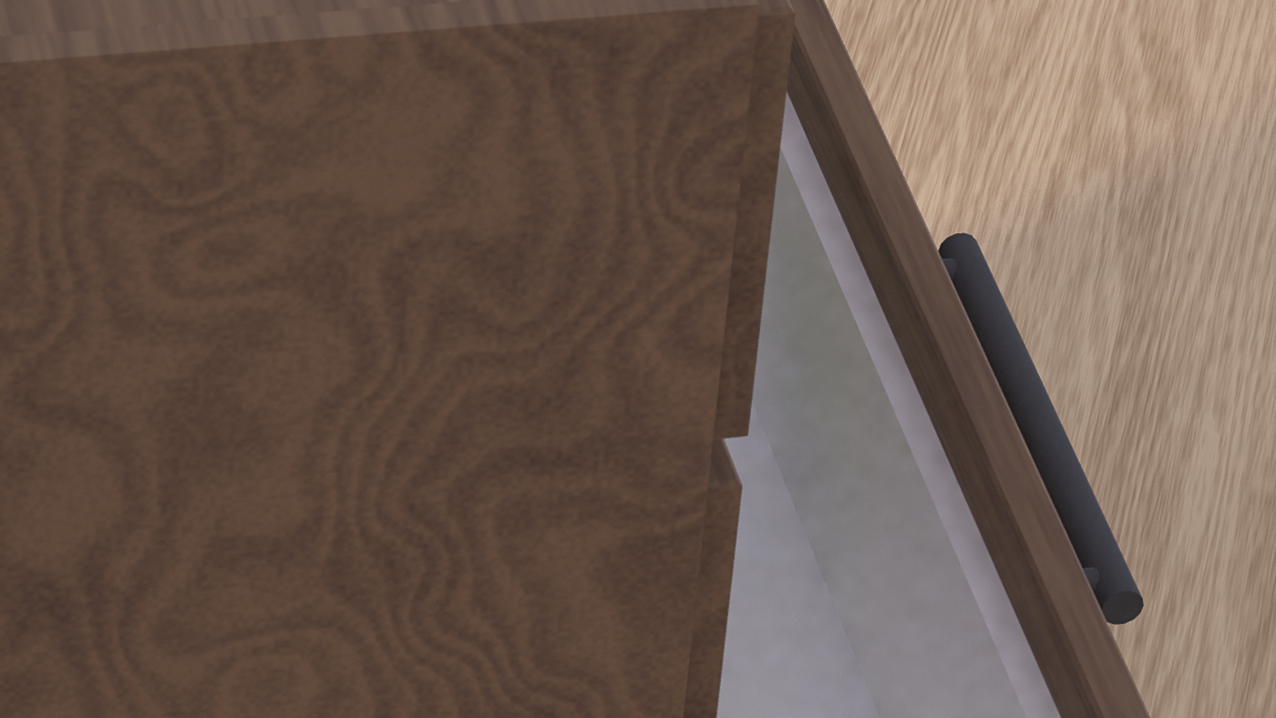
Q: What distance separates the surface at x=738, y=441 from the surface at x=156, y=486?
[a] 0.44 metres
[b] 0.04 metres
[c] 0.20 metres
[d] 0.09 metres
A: a
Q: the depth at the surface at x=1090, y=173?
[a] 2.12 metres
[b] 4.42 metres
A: a
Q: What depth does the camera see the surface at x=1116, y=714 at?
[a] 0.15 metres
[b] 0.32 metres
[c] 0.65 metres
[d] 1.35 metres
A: d
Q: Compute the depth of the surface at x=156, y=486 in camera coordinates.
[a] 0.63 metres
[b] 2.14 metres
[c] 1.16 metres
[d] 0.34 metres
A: c
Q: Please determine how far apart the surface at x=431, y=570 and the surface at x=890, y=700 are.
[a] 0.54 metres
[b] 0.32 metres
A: b
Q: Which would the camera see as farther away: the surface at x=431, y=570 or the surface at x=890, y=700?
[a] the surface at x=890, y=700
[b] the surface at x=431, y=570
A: a
